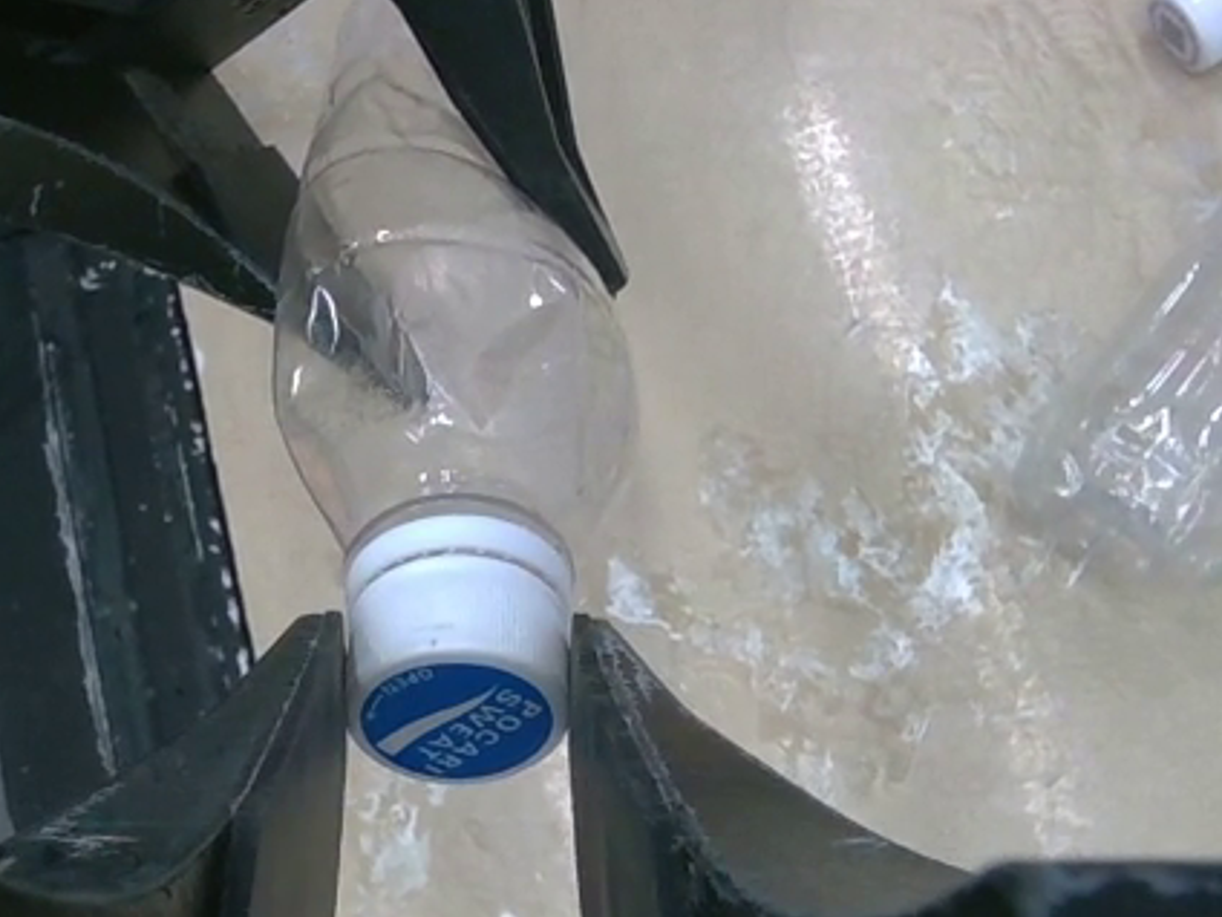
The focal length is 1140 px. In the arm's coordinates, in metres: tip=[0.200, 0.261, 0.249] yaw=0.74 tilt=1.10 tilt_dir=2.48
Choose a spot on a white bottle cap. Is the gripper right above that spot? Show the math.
White bottle cap: at (1209, 7)
Going straight down, the gripper lands at: (461, 644)
Error right in the picture ≈ 0.162 m
Error up in the picture ≈ 0.197 m
Picture right, in the arm's axes = (cos(yaw), sin(yaw)) = (cos(0.74), sin(0.74)) = (0.738, 0.674)
Picture up, in the arm's axes = (-sin(yaw), cos(yaw)) = (-0.674, 0.738)
Move = error right × picture right + error up × picture up = 0.162 × (0.738, 0.674) + 0.197 × (-0.674, 0.738) = (-0.013, 0.255) m
Goal = tip + move = (0.200, 0.261) + (-0.013, 0.255) = (0.187, 0.516) m
Length of the move = √((-0.013)² + 0.255²) = 0.255 m
Lined up (within 0.02 m)? 0.255 ≥ 0.02, so no
